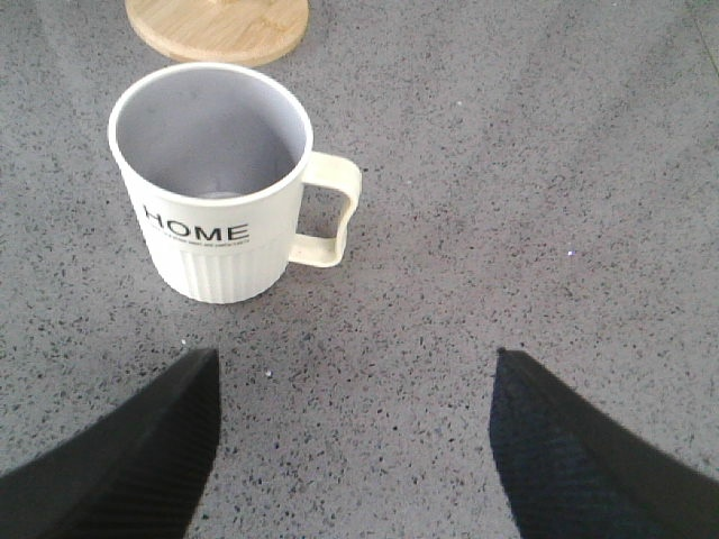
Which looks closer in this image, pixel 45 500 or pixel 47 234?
pixel 45 500

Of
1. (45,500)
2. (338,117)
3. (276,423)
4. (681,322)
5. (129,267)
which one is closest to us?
(45,500)

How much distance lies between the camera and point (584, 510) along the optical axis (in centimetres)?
7.6

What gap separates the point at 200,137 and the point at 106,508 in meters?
0.25

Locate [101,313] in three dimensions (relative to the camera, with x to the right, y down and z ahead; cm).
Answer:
(-13.0, 2.9, 28.5)

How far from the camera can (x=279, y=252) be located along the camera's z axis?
0.914ft

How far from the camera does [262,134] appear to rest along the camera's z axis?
0.942ft

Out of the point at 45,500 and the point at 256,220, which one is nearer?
the point at 45,500

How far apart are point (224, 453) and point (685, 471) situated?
0.731 ft

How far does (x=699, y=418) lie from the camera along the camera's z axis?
0.31 metres

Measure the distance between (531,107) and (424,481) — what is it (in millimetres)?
285

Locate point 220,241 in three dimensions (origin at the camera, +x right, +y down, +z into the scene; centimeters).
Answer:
(-5.9, -0.6, 24.2)

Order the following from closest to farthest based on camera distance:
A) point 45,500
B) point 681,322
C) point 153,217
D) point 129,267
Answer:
point 45,500
point 153,217
point 129,267
point 681,322

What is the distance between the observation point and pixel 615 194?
38.5cm

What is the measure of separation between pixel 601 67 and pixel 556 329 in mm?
252

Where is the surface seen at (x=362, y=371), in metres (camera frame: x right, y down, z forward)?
(0.003, 0.060, 0.290)

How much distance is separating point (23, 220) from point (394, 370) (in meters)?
0.22

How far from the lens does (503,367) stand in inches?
4.30

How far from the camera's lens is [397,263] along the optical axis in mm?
328

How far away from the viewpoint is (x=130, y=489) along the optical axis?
0.241 ft

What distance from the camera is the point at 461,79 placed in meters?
0.42

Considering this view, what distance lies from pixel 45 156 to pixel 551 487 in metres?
0.34

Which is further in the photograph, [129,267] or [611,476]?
[129,267]
